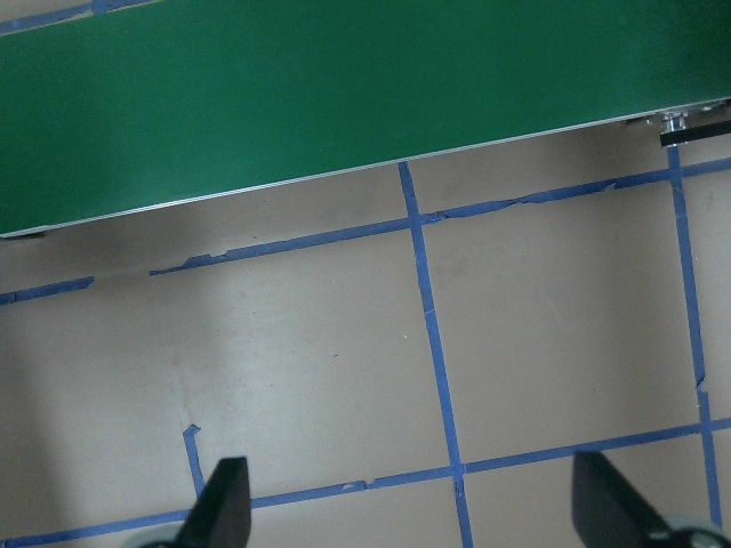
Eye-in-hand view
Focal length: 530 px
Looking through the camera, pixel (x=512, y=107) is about 0.40 m away.
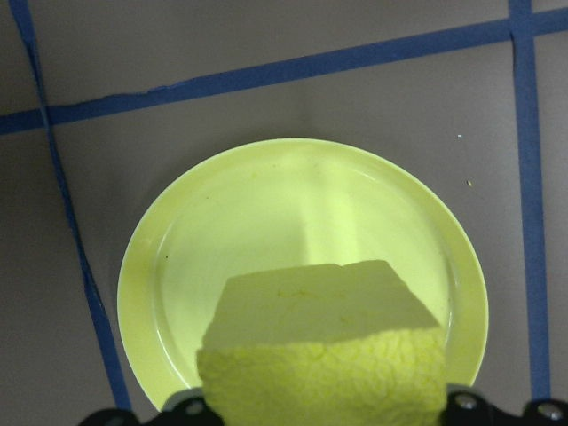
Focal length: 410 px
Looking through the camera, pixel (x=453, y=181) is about 0.21 m away.
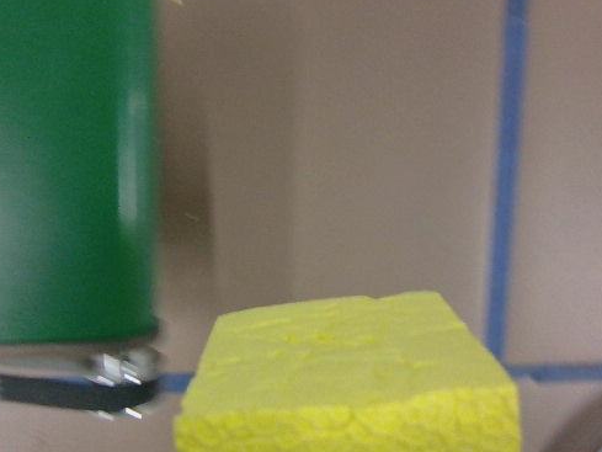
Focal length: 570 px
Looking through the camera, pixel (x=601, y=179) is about 0.25 m away.
